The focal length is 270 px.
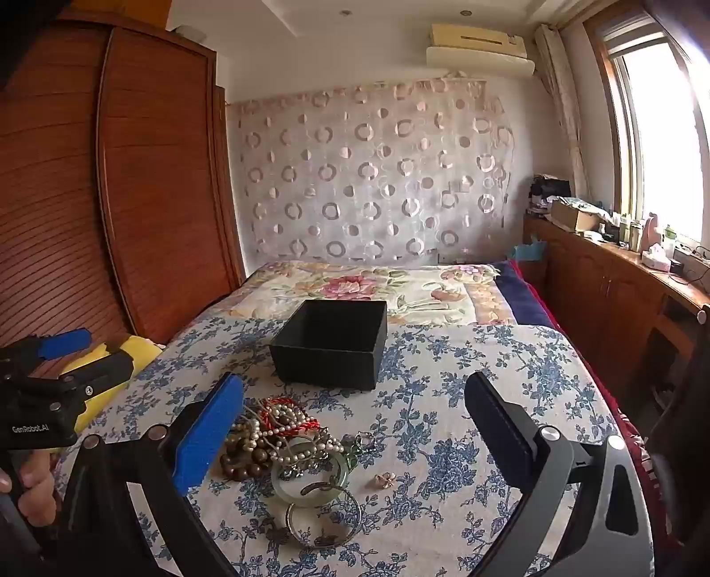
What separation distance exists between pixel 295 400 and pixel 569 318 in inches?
65.89

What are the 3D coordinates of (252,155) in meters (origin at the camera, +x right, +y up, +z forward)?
(-0.859, 1.226, 1.982)

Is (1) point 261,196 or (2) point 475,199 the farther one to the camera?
(1) point 261,196

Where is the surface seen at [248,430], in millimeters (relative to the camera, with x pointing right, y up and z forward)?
(-106, -133, 239)

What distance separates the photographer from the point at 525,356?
322 mm

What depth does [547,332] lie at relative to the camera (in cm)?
35.8

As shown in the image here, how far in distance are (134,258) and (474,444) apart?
1104 mm

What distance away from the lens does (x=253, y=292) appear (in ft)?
3.997

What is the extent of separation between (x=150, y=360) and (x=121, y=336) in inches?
5.03

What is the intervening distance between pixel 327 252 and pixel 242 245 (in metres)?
0.815

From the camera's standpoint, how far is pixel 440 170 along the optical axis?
72.63 inches

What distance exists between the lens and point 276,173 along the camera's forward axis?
203.4 cm

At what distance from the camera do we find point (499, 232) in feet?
6.334

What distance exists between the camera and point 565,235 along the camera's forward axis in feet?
4.265

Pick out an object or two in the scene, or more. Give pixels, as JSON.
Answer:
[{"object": "blue floral cloth", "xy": [466, 369]}, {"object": "black box", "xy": [331, 344]}]

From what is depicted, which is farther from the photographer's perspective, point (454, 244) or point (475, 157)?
point (454, 244)

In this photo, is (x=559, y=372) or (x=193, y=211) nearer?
(x=559, y=372)

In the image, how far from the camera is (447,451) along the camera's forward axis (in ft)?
0.716
